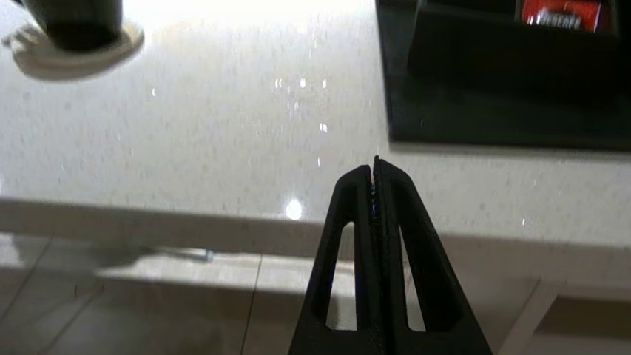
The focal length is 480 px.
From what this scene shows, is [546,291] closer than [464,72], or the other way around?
[546,291]

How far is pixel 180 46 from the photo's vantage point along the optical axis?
433 millimetres

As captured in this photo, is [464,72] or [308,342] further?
[464,72]

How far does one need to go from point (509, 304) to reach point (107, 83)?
361 mm

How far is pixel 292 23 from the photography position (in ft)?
1.536

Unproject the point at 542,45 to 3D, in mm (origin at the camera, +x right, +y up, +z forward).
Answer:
(179, 105, 371)

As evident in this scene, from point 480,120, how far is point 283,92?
0.154 m

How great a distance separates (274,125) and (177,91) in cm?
9.1

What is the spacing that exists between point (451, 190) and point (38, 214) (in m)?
0.268

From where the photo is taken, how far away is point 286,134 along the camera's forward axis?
345 mm

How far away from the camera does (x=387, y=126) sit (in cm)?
35.0

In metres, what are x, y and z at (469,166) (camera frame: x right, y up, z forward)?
(0.104, 0.008, 0.319)

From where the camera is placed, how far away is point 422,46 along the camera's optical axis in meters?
0.394

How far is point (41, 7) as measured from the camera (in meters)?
0.413

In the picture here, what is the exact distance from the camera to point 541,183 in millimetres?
307

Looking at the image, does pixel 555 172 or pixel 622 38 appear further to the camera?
pixel 622 38

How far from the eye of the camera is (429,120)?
34.7cm

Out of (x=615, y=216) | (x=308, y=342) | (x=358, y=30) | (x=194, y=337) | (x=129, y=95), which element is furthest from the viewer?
(x=194, y=337)

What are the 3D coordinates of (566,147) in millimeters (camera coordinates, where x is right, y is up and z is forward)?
(180, 22, 333)

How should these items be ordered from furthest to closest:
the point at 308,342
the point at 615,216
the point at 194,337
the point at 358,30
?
the point at 194,337, the point at 358,30, the point at 615,216, the point at 308,342

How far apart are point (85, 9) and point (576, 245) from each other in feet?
1.392

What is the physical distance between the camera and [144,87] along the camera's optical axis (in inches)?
15.24
